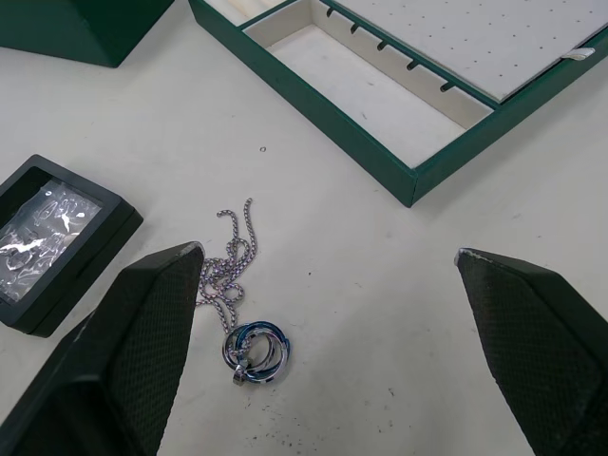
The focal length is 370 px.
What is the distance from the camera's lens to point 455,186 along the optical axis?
0.17 metres

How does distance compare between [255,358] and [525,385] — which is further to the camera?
[255,358]

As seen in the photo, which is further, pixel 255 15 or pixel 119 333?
pixel 255 15

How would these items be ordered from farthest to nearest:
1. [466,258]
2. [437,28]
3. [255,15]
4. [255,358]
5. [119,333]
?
[255,15], [437,28], [255,358], [466,258], [119,333]

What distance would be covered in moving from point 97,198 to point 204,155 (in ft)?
0.19

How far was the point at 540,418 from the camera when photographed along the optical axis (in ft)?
0.23

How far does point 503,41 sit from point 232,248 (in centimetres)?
16.9

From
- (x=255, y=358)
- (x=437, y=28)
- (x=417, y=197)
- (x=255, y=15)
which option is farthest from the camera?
(x=255, y=15)

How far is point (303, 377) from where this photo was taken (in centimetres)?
14.3

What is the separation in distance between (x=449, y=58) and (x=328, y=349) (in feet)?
0.50

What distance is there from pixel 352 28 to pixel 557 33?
104 millimetres

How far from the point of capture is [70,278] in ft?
0.54

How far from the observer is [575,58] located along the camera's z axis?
0.565 ft

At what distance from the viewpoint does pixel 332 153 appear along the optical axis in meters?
0.19

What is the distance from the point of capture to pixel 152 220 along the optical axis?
187 mm

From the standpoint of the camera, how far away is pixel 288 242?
17.2 cm

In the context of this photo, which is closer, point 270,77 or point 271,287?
point 271,287

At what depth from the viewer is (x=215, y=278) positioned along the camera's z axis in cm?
16.7

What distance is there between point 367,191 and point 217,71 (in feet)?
0.44

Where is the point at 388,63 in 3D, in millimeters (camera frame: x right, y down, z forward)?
(47, -92, 206)

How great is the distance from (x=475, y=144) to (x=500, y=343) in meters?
0.11

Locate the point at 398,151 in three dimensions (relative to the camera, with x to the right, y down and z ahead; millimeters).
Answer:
(47, -38, 185)

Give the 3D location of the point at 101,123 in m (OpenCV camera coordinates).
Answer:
(-0.125, -0.065, 0.228)
